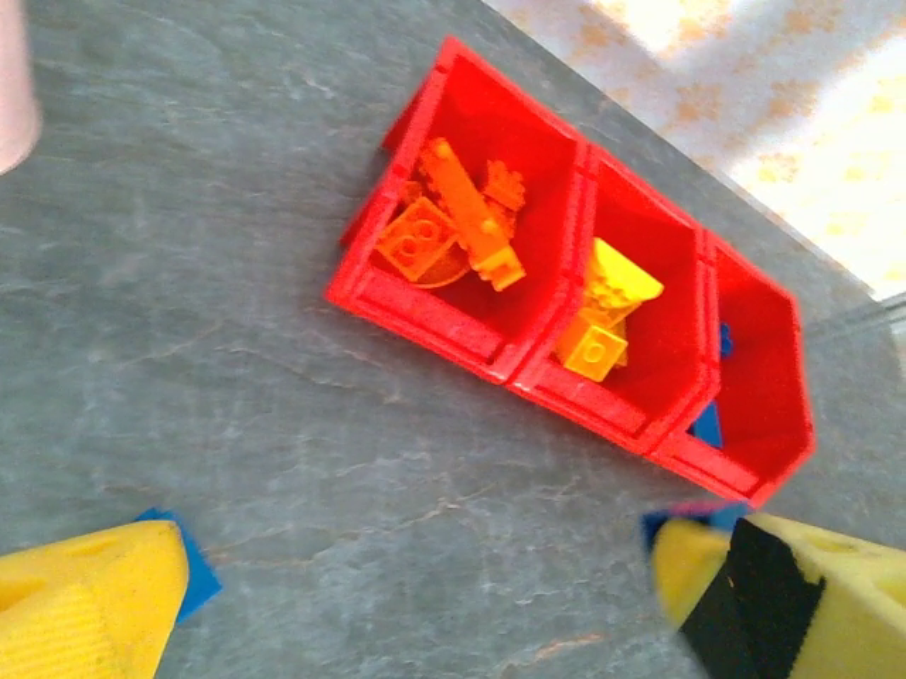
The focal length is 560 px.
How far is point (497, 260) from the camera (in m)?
0.318
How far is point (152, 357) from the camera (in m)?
0.267
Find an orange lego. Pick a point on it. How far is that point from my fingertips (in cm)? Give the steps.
Where the fingertips would meet: at (453, 546), depth ≈ 9.4 cm
Orange lego: at (483, 236), depth ≈ 31.7 cm
Forward = object depth - fingertip depth = 31.7 - 9.4 = 22.3 cm
Right of the fingertips ≈ 2.0 cm
Down from the fingertips ≈ -9.4 cm
Straight-line distance = √(forward² + right² + down²) = √(22.3² + 2.0² + (-9.4)²) = 24.3 cm
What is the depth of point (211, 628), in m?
0.242
